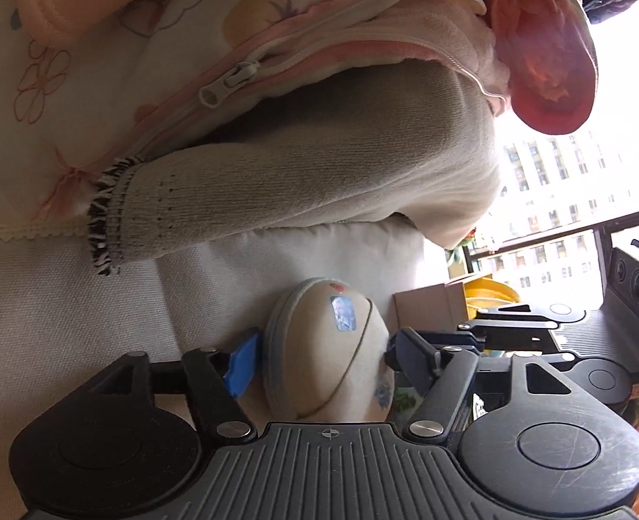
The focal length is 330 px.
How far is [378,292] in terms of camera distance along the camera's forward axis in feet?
0.839

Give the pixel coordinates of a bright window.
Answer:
[591,163]

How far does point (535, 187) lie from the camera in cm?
174.5

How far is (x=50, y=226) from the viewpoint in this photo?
0.082 meters

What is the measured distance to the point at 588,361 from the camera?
13.7 centimetres

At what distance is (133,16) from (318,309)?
14.1 cm

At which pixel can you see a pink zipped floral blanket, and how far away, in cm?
[109, 54], 7.2 cm

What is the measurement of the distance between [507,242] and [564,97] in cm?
200.5

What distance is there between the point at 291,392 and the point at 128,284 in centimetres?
7.9

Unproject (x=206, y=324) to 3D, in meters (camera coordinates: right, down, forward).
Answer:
(-0.047, 0.027, 0.128)

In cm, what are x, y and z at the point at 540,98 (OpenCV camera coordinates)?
(10.0, -7.3, 11.0)

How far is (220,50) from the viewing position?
0.069m

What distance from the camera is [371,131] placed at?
0.077 m

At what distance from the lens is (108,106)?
0.248ft

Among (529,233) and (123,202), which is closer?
(123,202)

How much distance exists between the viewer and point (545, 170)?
1.692 meters

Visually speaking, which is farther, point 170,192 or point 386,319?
point 386,319

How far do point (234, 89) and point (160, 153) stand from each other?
0.029 metres

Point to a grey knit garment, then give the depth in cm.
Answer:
(307, 176), 7.6 cm

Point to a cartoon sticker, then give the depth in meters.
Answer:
[343,314], 0.161 meters

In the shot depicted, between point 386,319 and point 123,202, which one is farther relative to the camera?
point 386,319
